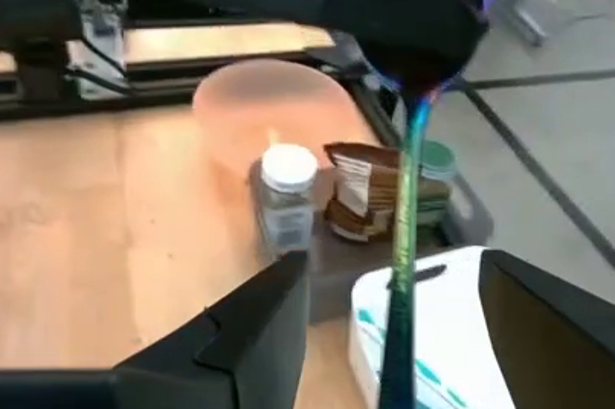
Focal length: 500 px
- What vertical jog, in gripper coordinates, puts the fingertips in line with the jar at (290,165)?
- 7.2 cm down.
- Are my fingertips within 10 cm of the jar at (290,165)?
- No.
